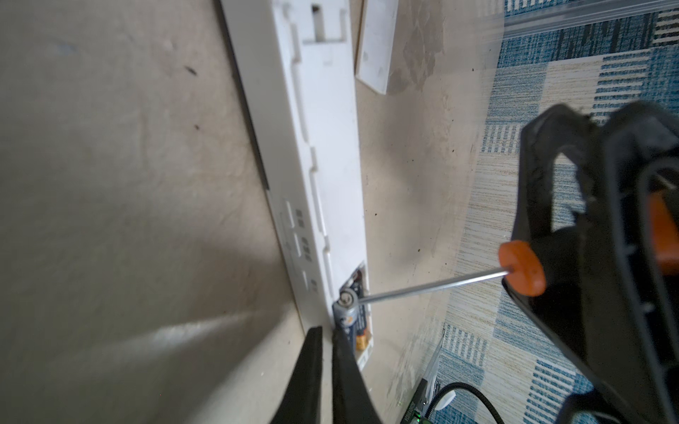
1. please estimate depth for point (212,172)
0.066 m
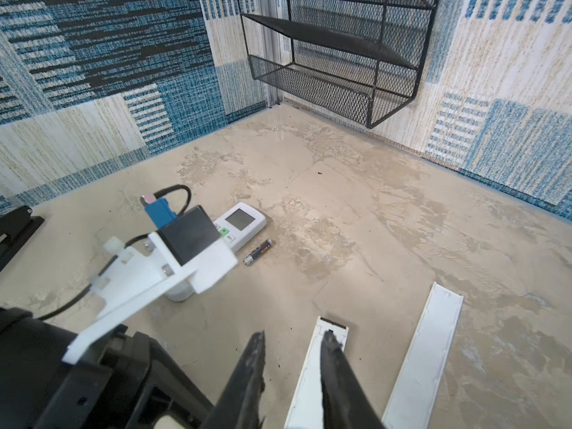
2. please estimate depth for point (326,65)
0.531 m
